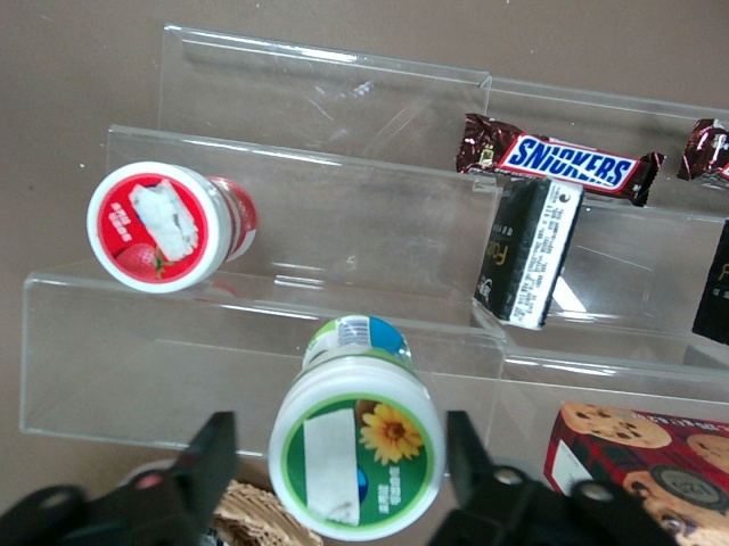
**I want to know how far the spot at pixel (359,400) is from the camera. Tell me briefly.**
Depth: 0.131 m.

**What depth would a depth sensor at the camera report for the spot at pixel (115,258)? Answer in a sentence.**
That's 0.180 m.

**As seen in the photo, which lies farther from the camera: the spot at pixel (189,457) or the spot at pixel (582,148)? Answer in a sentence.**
That would be the spot at pixel (582,148).

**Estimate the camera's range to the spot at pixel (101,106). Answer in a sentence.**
I'd say 0.331 m.

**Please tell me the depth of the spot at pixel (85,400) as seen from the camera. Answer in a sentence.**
It's roughly 0.217 m from the lens.

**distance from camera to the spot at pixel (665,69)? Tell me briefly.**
Around 0.341 m.

